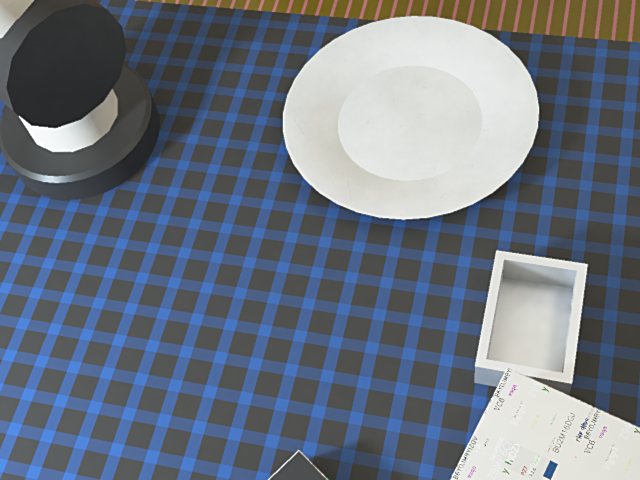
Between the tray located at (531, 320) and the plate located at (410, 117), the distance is 0.219 meters.
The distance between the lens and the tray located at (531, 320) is 0.719 meters.
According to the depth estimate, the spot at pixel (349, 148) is 0.823 meters from the camera.
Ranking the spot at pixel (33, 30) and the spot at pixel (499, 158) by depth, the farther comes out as the spot at pixel (499, 158).
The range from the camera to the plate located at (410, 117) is 0.831 meters.
